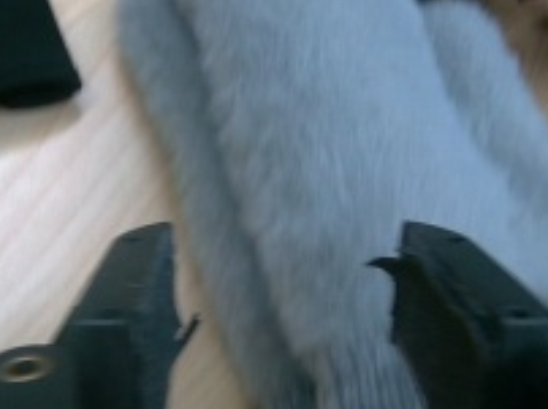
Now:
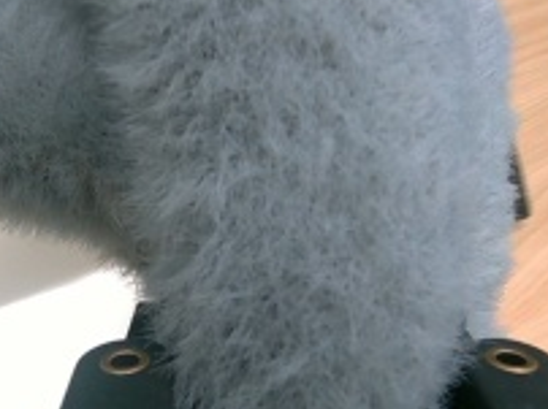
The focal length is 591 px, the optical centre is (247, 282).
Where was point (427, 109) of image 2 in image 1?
moved
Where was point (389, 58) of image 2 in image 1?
moved
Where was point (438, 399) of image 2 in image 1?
moved
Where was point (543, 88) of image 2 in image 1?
out of view
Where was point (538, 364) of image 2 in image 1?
on the gripper
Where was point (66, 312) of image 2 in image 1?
out of view
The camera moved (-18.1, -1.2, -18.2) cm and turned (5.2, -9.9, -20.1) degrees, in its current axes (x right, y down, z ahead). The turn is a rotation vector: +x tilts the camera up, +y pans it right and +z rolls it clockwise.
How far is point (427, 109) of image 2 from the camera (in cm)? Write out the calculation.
In image 1: it moved, so can't triangulate
Depth: about 7.5 cm
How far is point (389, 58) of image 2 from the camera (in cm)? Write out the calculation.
In image 1: it moved, so can't triangulate
Depth: about 7.3 cm
